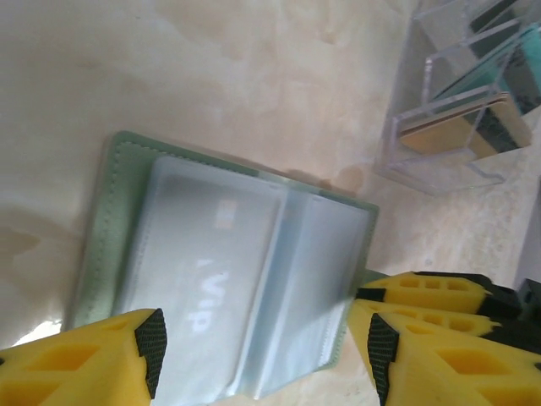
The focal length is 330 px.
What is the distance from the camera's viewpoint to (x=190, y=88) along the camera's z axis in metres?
0.113

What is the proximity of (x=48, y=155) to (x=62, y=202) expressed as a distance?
1.4cm

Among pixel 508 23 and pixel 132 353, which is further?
pixel 508 23

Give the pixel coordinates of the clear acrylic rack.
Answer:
[448, 110]

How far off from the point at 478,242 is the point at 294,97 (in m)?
0.354

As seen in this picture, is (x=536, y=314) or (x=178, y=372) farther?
(x=536, y=314)

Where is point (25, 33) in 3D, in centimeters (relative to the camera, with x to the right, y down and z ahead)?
(-5.9, -4.3, 8.1)

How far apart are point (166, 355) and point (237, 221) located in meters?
0.056

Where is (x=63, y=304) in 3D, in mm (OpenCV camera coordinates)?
(-61, 30, 100)

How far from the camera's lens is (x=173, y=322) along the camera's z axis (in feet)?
0.391

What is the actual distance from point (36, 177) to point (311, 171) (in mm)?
113

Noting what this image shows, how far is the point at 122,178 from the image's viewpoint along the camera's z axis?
0.103 metres

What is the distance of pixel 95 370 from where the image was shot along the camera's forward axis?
0.060 metres

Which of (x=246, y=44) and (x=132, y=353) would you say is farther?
(x=246, y=44)

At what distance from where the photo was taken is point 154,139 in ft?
0.353

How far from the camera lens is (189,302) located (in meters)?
0.122

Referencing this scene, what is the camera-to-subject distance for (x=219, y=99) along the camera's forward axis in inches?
4.78

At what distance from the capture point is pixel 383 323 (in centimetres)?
8.4
